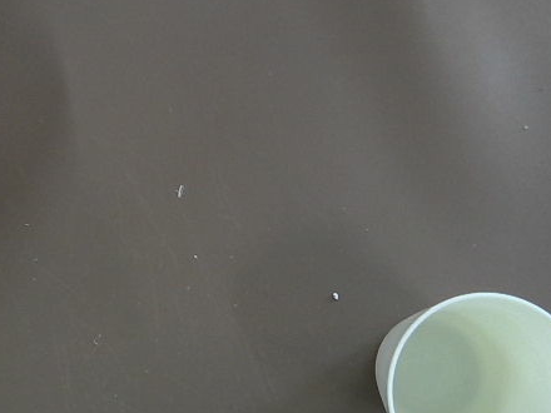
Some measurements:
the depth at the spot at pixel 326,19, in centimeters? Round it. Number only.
34

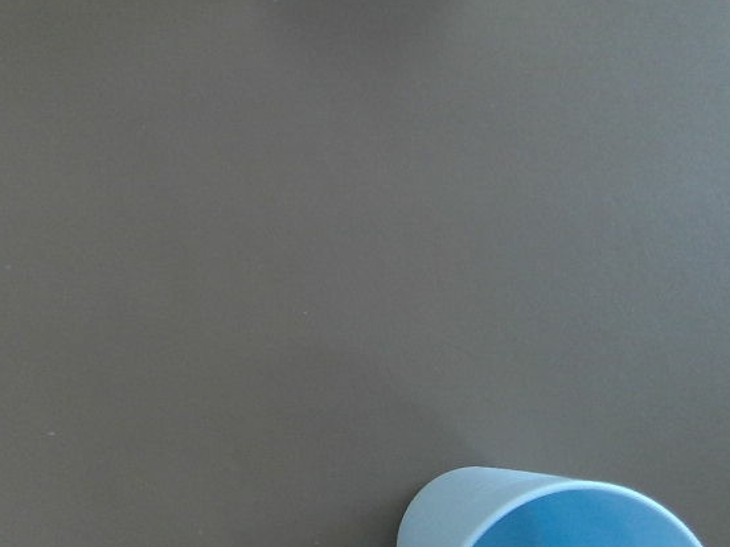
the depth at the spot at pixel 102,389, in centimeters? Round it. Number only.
21

